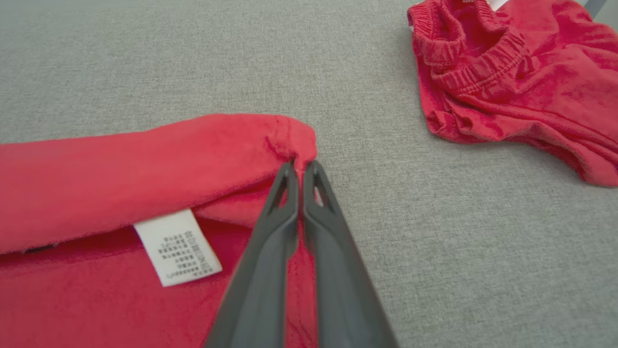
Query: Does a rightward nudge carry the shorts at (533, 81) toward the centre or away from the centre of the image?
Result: away from the centre
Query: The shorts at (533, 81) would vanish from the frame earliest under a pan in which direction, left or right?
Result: left
